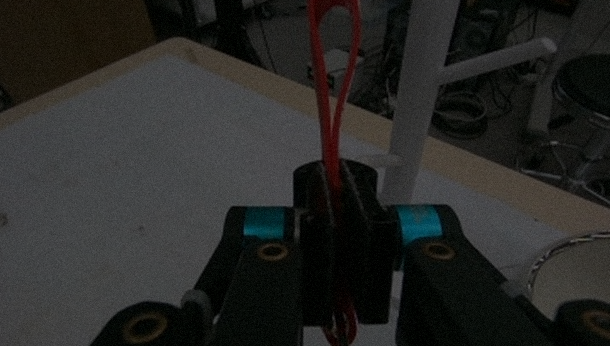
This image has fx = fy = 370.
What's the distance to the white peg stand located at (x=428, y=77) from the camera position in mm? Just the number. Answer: 179
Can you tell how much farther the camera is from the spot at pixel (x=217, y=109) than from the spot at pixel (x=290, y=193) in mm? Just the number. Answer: 115
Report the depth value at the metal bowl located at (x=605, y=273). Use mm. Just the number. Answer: 229
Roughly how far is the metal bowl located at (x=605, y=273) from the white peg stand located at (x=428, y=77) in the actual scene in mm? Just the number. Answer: 171
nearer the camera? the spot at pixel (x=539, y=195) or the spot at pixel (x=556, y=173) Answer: spot at pixel (x=539, y=195)
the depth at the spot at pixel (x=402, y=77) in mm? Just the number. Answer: 189
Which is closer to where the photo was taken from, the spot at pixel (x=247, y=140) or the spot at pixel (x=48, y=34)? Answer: spot at pixel (x=247, y=140)
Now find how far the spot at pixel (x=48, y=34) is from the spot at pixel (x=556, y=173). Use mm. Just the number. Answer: 2123
